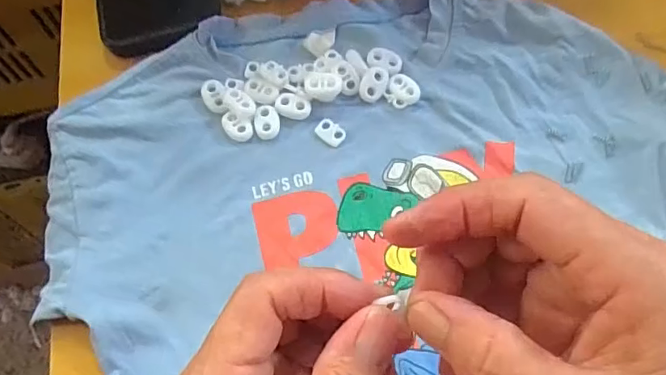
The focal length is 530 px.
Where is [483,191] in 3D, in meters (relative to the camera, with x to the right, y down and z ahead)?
(0.046, 0.001, 0.162)

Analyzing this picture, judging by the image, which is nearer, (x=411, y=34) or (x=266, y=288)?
(x=266, y=288)

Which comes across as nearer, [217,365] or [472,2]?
[217,365]

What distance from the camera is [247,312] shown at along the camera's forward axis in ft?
0.548

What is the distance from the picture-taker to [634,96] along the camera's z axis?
12.41 inches

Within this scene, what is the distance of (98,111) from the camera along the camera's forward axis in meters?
0.328

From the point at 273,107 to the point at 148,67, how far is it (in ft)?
0.291

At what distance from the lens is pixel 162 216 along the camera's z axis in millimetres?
302

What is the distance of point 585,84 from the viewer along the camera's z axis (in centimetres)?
32.3

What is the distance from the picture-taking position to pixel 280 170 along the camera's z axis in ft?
1.020

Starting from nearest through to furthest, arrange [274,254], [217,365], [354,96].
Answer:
[217,365], [274,254], [354,96]

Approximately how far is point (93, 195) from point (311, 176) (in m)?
0.126

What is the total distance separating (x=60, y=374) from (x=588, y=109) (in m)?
0.328

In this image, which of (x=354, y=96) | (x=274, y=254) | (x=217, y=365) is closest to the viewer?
(x=217, y=365)

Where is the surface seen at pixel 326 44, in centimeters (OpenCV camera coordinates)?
(-0.4, -9.3, 34.3)

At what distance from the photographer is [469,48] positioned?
1.110 feet

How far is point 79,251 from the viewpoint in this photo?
29.1 centimetres

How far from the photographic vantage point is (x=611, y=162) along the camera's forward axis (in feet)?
0.988

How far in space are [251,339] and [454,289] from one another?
0.071 meters

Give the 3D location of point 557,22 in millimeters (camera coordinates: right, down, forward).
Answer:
(142, -104, 333)

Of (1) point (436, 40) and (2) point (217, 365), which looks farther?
(1) point (436, 40)

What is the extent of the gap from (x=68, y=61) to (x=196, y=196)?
14.1 cm

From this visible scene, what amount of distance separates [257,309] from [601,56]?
27.5 cm
